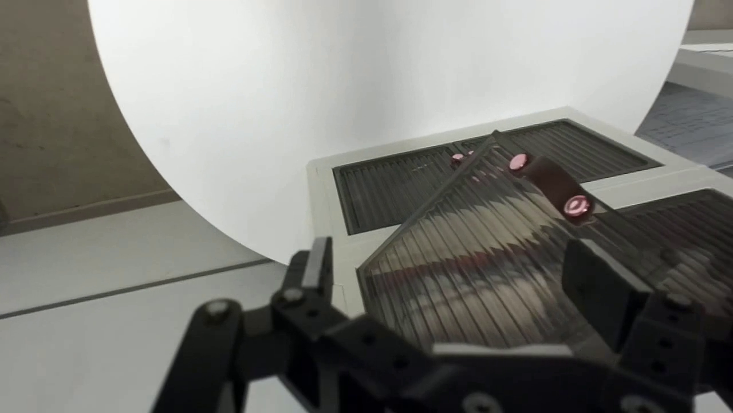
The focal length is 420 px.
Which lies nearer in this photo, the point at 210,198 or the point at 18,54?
the point at 210,198

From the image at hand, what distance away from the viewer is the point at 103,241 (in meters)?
1.257

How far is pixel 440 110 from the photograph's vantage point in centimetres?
70.6

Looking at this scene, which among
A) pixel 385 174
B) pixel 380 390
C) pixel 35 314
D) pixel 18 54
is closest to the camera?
pixel 380 390

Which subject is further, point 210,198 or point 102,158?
point 102,158

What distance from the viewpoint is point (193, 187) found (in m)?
0.705

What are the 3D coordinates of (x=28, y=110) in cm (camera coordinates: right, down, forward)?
(-109.9, -31.2, 137.0)

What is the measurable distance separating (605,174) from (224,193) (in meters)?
0.573

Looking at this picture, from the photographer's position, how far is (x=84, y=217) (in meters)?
1.460

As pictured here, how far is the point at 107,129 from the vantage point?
4.701ft

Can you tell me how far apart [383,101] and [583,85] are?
0.351m

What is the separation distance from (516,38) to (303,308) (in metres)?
0.679

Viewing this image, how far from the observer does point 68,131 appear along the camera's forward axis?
1413mm

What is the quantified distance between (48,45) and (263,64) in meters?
1.096

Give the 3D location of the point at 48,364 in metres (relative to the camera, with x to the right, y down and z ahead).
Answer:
(-0.621, 0.308, 0.824)

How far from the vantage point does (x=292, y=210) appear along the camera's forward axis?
0.749 meters

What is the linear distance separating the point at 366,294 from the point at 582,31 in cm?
57.4

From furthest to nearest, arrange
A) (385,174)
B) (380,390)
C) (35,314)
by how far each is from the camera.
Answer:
(35,314) > (385,174) > (380,390)

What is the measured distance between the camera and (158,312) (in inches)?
36.42

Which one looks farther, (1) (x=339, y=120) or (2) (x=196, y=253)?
(2) (x=196, y=253)

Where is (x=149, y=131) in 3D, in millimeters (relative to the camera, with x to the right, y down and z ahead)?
(-338, -118, 654)

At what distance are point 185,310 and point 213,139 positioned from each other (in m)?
0.440

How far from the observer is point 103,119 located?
1.416 m
